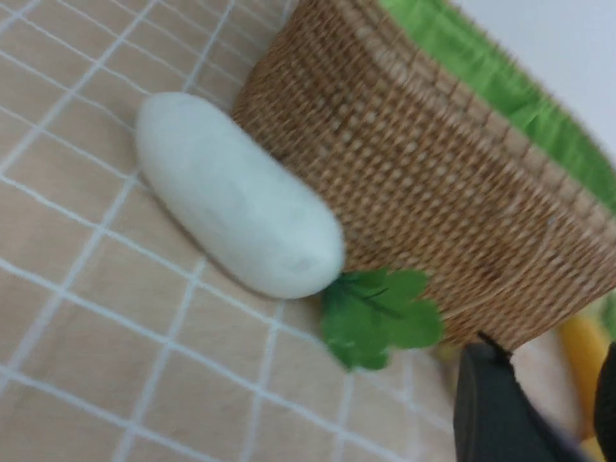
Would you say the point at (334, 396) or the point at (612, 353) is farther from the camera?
point at (334, 396)
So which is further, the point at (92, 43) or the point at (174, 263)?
point at (92, 43)
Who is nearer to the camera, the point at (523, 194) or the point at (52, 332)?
point at (52, 332)
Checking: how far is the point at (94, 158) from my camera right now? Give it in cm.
28.3
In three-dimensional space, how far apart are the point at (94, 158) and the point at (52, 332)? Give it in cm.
10.0
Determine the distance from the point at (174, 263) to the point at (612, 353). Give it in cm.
20.3
